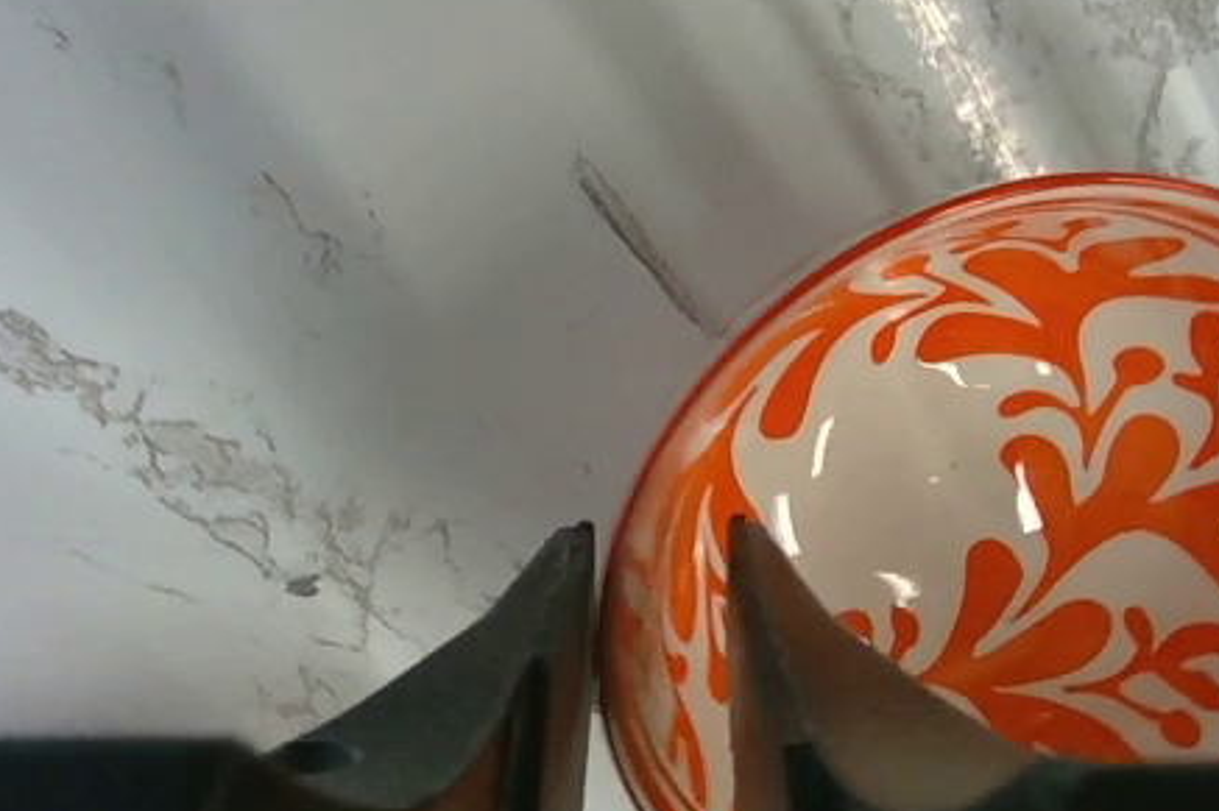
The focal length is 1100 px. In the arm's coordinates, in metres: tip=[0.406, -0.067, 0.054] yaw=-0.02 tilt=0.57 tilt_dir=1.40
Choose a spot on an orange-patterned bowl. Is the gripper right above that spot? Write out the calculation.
Orange-patterned bowl: at (1086, 436)
Spot straight below the gripper: (659, 547)
Gap right in the picture ≈ 0.073 m
Gap up in the picture ≈ 0.003 m
Picture right, in the arm's axes = (cos(yaw), sin(yaw)) = (cos(-0.02), sin(-0.02)) = (1.000, -0.020)
Picture up, in the arm's axes = (-sin(yaw), cos(yaw)) = (0.020, 1.000)
Move = gap right * picture right + gap up * picture up = 0.073 * (1.000, -0.020) + 0.003 * (0.020, 1.000) = (0.073, 0.002) m
New position = tip + move = (0.406, -0.067) + (0.073, 0.002) = (0.479, -0.065) m
Length of the move = sqrt(0.073^2 + 0.002^2) = 0.073 m
Lined up (within 0.02 m)? 0.073 >= 0.02, so no
